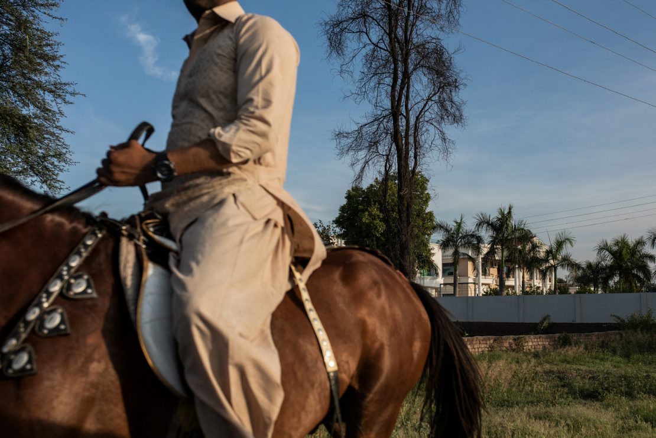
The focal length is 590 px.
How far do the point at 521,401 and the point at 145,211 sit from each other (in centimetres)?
721

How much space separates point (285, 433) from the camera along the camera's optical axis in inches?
95.3

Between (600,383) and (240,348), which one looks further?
(600,383)

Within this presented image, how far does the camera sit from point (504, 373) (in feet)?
33.6

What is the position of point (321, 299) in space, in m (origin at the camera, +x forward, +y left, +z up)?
(2.72, 0.03, -0.37)

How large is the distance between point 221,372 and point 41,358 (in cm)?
61

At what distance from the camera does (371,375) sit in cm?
289

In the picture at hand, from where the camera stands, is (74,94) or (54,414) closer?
(54,414)

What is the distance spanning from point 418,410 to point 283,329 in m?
5.40

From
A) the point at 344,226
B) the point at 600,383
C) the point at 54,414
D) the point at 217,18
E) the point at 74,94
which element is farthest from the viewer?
the point at 344,226

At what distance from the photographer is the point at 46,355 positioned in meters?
2.00

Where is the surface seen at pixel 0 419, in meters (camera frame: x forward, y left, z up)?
(1.91, 1.06, -0.65)

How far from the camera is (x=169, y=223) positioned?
2.44m

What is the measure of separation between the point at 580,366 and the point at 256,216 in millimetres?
11923

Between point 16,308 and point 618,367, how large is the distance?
12697 millimetres

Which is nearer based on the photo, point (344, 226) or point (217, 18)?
point (217, 18)

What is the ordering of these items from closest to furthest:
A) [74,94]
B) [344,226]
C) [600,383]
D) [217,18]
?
[217,18]
[600,383]
[74,94]
[344,226]

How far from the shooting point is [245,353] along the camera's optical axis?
7.11 ft

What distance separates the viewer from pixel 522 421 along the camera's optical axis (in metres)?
6.55

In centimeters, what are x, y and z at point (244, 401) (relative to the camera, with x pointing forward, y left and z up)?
(221, 31, -68)

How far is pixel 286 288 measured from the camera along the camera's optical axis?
8.21 feet

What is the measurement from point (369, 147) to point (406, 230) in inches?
88.1

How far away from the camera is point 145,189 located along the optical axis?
263 centimetres
